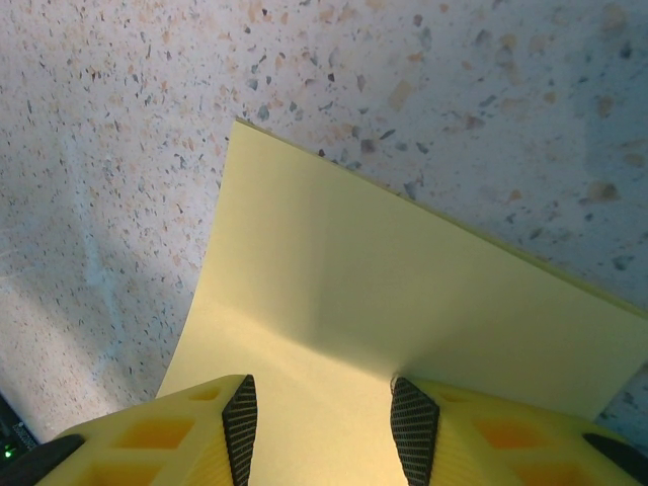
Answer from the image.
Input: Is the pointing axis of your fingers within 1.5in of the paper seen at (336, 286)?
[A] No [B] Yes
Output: B
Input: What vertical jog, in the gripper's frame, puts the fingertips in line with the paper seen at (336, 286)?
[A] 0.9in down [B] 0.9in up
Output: B
